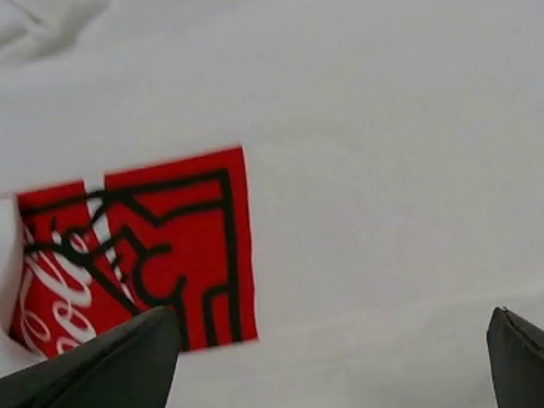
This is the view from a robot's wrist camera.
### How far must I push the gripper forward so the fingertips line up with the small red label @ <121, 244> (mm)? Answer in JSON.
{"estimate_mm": 152}

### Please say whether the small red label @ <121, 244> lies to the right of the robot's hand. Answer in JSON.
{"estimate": false}

